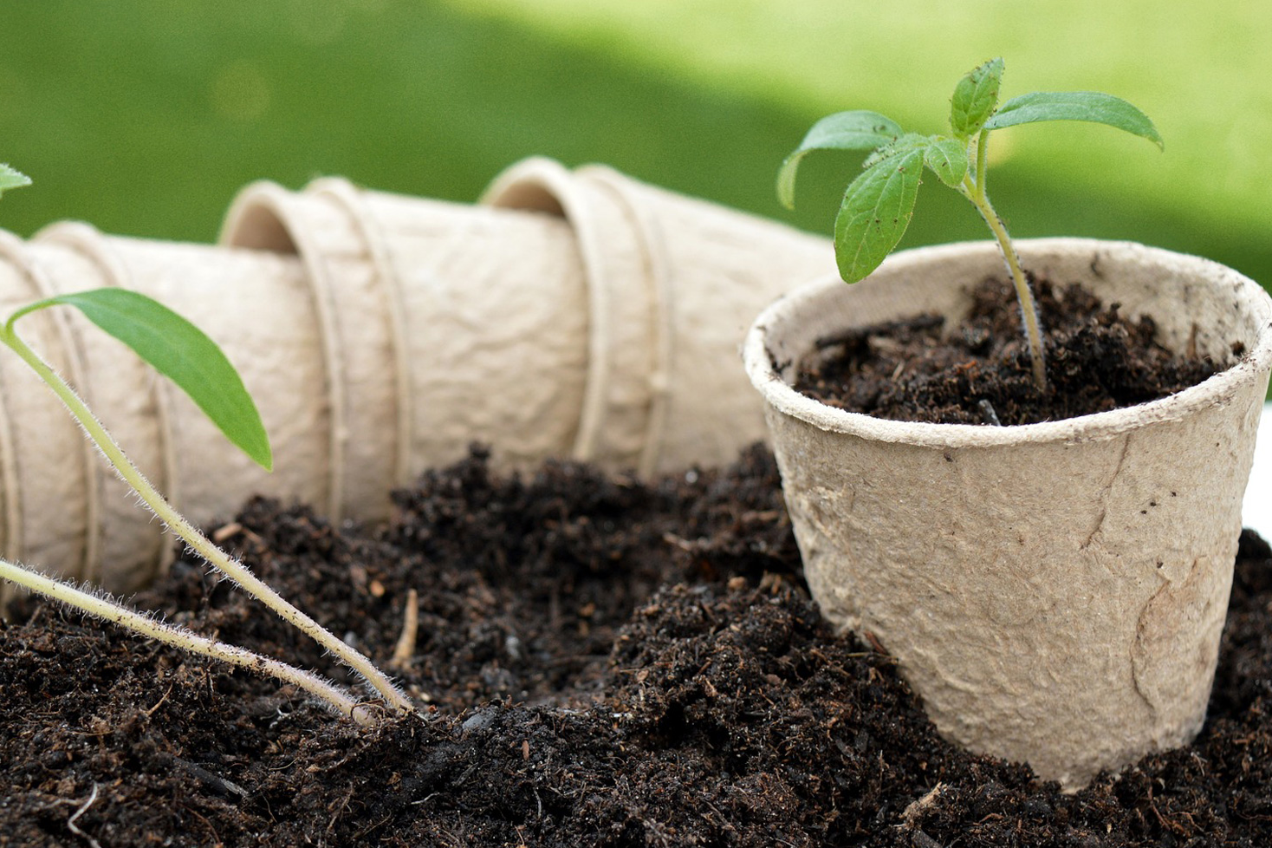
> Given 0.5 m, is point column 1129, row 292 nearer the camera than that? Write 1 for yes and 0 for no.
1
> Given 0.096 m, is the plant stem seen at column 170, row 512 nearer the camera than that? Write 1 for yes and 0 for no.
0
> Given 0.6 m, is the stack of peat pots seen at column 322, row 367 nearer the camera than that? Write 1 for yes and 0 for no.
1
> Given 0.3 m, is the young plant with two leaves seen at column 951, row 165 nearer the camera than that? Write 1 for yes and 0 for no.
1
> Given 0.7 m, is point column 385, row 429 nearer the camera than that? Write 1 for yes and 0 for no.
1
